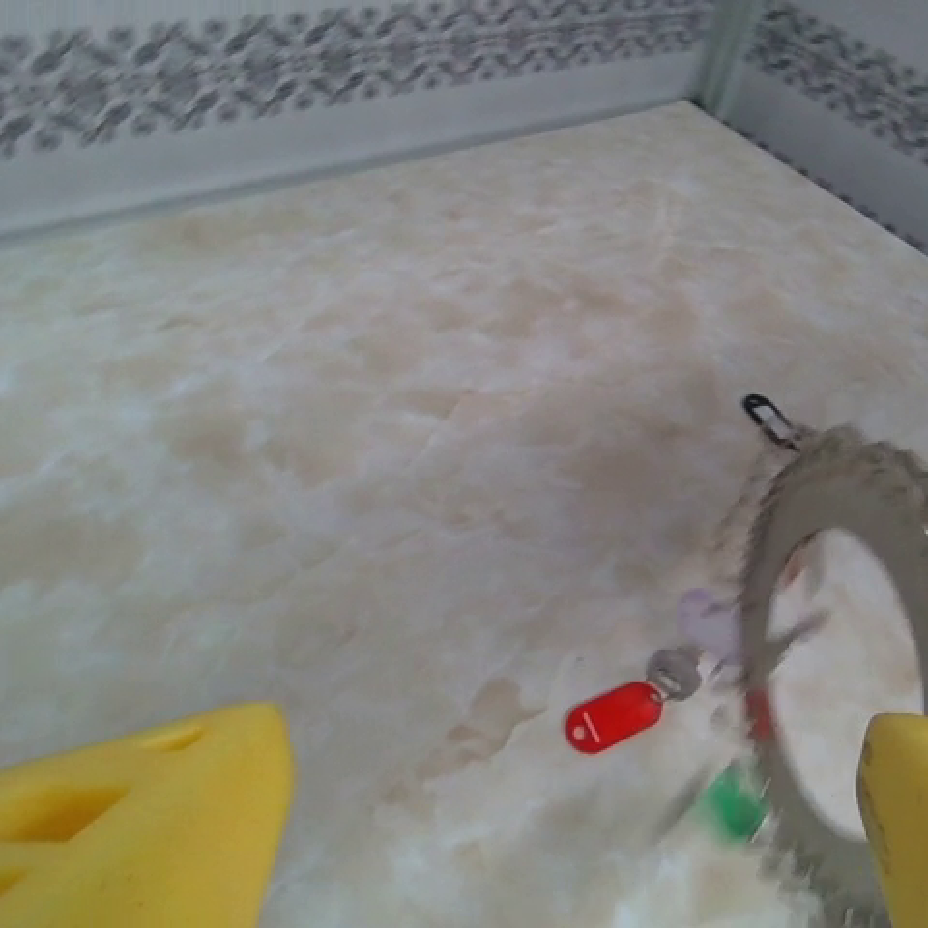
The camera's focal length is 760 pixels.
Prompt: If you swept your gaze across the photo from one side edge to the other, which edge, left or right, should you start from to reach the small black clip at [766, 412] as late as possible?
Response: left

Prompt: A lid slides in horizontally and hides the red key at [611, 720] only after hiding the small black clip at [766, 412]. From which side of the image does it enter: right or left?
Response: right

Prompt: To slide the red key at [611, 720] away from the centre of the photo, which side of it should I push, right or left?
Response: left

